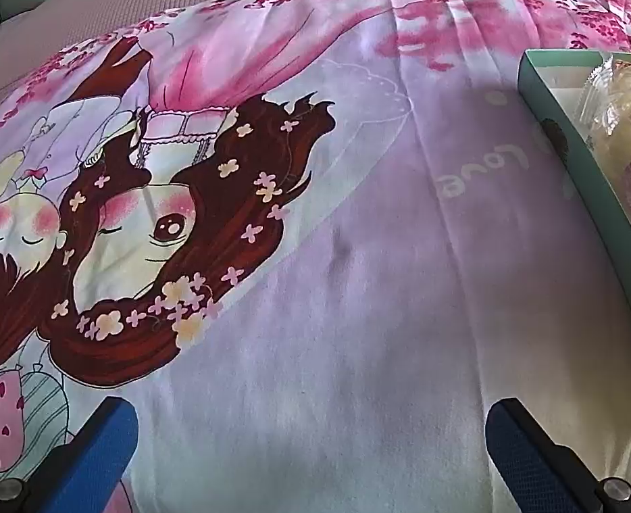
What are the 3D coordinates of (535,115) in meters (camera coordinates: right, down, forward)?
(0.130, -0.085, 0.212)

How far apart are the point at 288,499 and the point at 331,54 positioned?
0.276 m

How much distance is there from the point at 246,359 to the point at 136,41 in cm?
34.9

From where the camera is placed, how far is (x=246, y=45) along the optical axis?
0.301 metres

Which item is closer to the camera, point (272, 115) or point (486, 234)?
point (486, 234)

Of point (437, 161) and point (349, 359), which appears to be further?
point (437, 161)

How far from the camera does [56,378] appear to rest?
179mm

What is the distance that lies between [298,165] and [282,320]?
89 mm

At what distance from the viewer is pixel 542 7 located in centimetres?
27.7

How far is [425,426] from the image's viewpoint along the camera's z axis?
0.143m

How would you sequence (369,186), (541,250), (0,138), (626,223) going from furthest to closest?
(0,138) > (369,186) > (541,250) > (626,223)

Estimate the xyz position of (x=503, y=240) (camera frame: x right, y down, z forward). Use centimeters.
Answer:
(8.6, -0.8, 17.6)

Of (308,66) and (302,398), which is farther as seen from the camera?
(308,66)

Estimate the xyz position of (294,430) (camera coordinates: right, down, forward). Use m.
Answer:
(-0.008, 0.068, 0.152)

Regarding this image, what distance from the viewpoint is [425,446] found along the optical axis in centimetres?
13.9

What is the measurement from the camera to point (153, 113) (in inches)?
10.60

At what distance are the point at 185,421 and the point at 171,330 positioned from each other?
0.045m

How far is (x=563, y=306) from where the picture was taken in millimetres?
155

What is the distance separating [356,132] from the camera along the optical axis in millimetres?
228

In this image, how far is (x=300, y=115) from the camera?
244 millimetres

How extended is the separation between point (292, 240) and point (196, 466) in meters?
0.112

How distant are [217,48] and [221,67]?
0.102 ft

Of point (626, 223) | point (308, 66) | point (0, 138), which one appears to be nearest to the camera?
point (626, 223)
